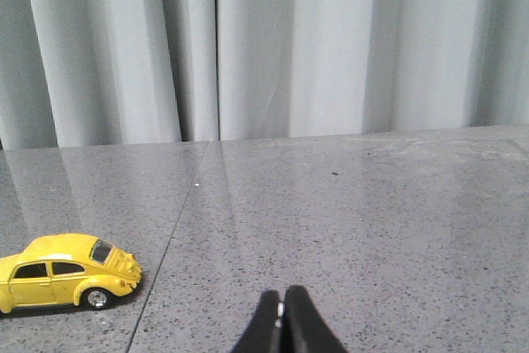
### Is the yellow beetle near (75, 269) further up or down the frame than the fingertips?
Up.

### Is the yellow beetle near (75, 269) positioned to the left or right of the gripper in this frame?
Left.

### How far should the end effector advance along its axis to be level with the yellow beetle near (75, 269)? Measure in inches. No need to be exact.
6 inches.

